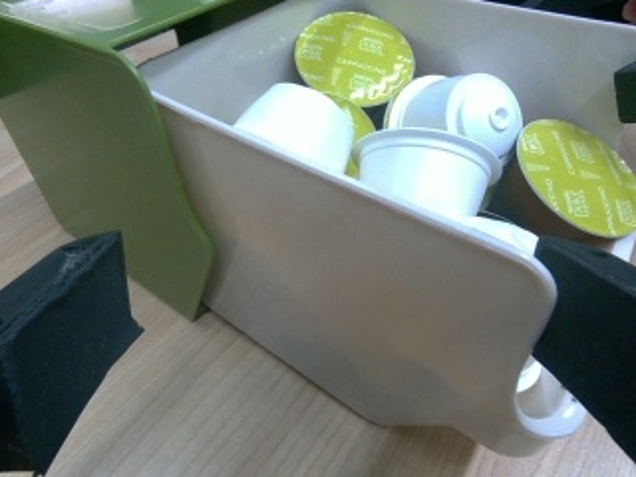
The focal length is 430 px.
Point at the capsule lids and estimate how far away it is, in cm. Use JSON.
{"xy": [354, 56], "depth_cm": 18.8}
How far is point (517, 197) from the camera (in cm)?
16.0
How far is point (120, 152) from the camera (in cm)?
14.7
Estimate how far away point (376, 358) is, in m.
0.12
